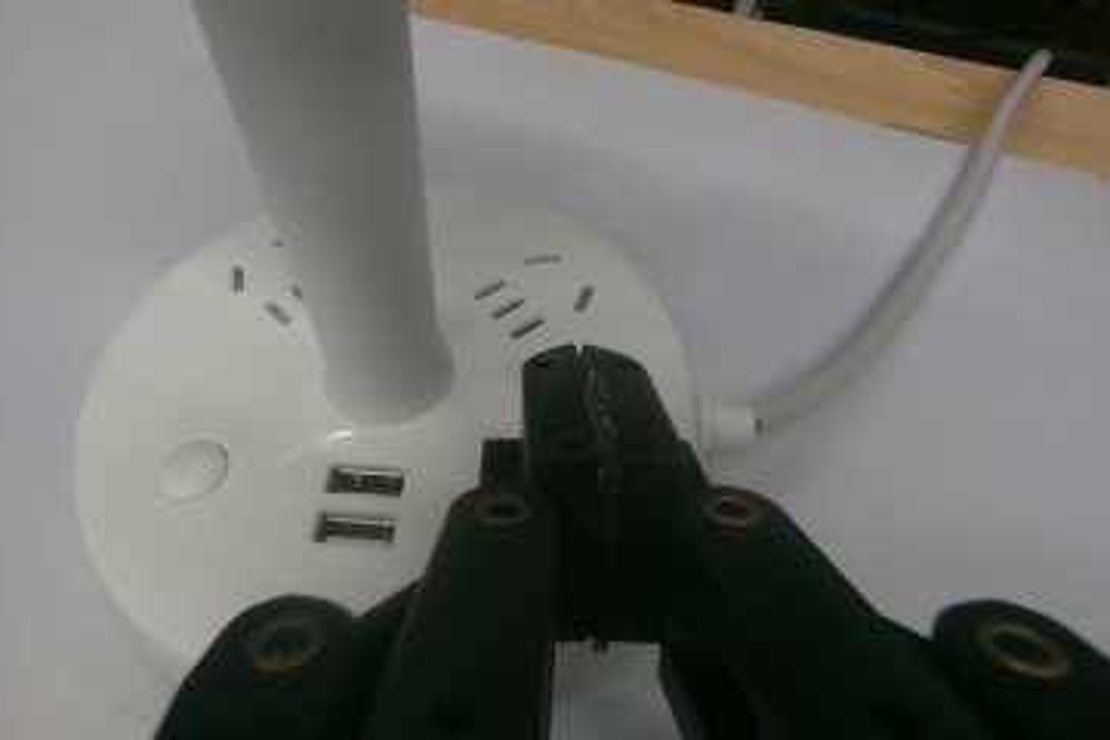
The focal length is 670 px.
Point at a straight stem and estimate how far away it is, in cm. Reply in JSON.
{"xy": [328, 198], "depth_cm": 8.4}
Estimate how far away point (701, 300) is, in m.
0.18
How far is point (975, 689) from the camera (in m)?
0.05
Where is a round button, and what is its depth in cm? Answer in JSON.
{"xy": [192, 467], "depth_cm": 11.6}
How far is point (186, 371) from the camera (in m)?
0.13
